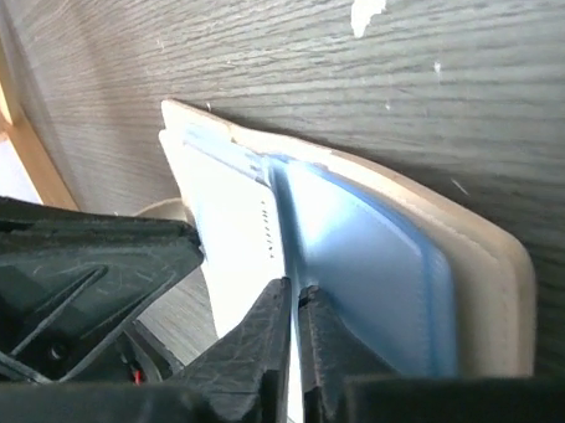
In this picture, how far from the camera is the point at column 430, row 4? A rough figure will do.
0.09 metres.
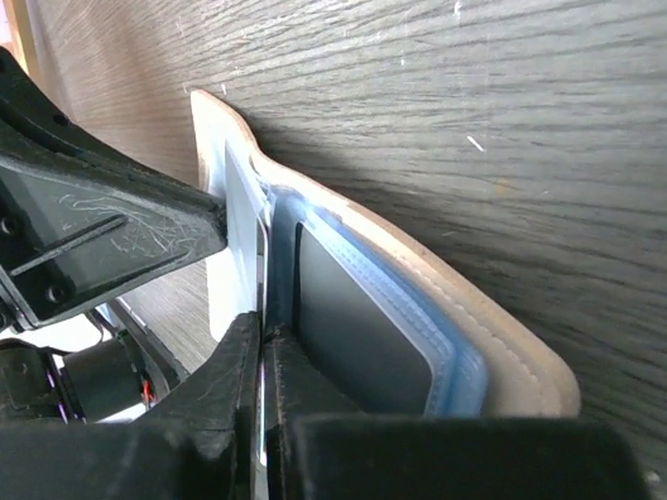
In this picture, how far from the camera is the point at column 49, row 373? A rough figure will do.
0.41 metres.
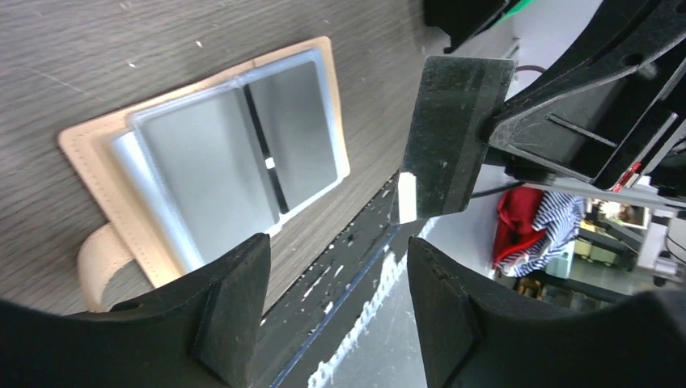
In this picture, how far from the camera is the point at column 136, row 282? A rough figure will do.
0.17 metres.
